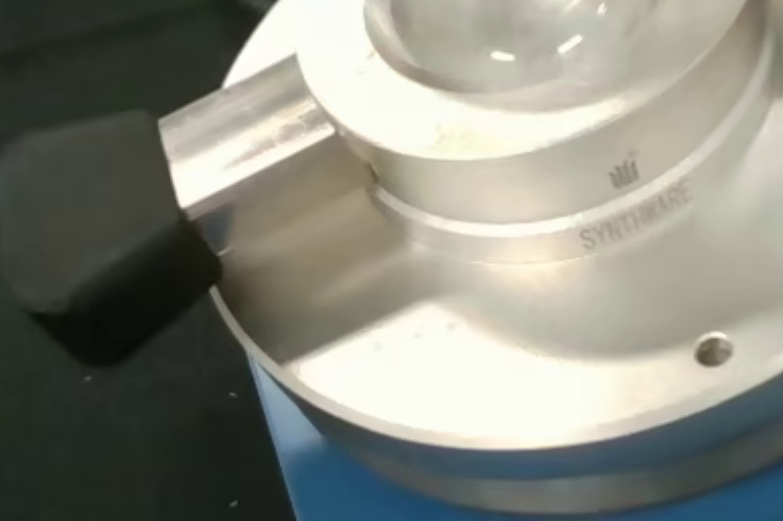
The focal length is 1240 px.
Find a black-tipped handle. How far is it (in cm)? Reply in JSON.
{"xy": [104, 254], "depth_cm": 20.8}
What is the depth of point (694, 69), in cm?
18.7
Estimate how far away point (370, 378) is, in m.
0.209
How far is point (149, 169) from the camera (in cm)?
21.7
